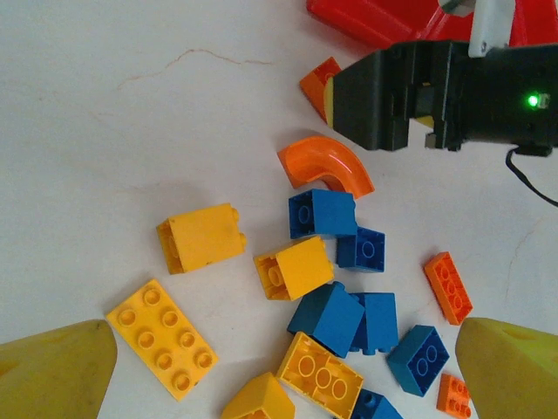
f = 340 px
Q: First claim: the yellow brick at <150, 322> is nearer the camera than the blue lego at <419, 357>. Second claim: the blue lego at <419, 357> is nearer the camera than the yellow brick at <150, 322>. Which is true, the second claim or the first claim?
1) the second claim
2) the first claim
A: 2
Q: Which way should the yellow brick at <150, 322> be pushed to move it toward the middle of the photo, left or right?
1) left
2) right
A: 2
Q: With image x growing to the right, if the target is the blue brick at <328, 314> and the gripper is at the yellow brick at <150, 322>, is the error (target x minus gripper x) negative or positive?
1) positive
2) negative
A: 1
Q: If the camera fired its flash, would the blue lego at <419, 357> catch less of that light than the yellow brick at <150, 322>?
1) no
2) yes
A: 2
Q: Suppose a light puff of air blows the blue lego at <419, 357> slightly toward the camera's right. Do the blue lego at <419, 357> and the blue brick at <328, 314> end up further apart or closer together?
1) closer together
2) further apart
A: 2
